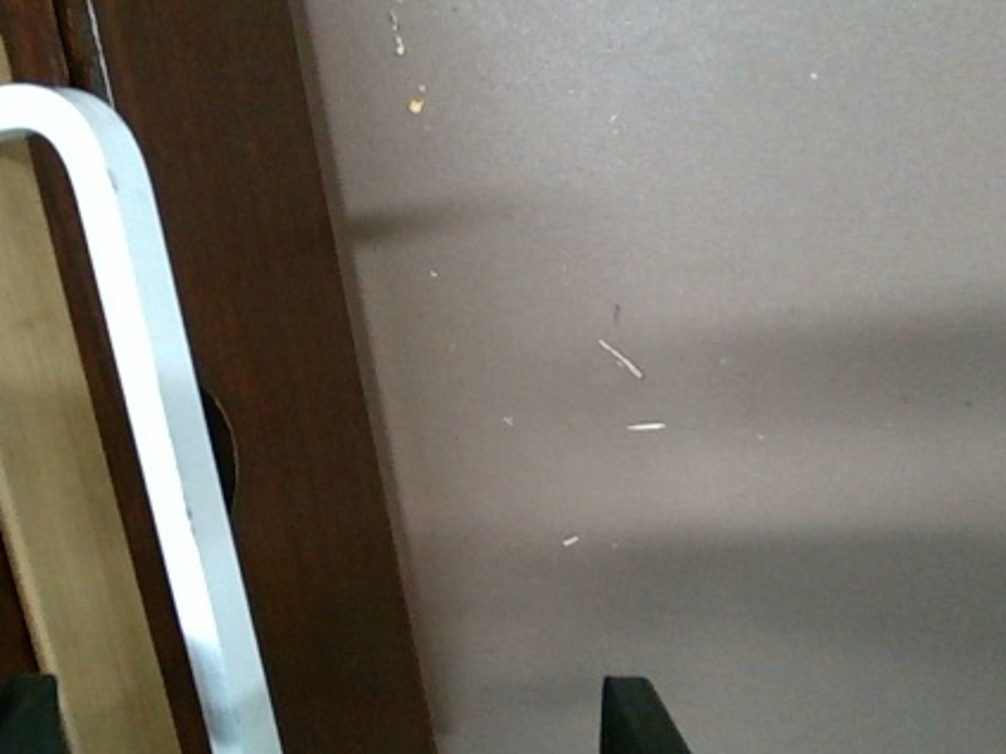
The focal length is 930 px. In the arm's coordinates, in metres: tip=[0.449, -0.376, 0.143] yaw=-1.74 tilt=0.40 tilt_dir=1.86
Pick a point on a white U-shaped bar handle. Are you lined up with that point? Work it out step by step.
White U-shaped bar handle: at (158, 481)
Going straight down, the gripper lands at: (523, 424)
Offset right in the picture ≈ -0.029 m
Offset up in the picture ≈ 0.041 m (measured parallel to the ground, though from here the point appears below the landing spot)
Picture right, in the arm's axes = (cos(yaw), sin(yaw)) = (cos(-1.74), sin(-1.74)) = (-0.168, -0.986)
Picture up, in the arm's axes = (-sin(yaw), cos(yaw)) = (0.986, -0.168)
Move = offset right · picture right + offset up · picture up = -0.029 · (-0.168, -0.986) + 0.041 · (0.986, -0.168) = (0.045, 0.022) m
Target = tip + move = (0.449, -0.376) + (0.045, 0.022) = (0.494, -0.354) m
Distance to move = √(0.045² + 0.022²) = 0.050 m
Lined up (within 0.02 m)? 0.050 ≥ 0.02, so no
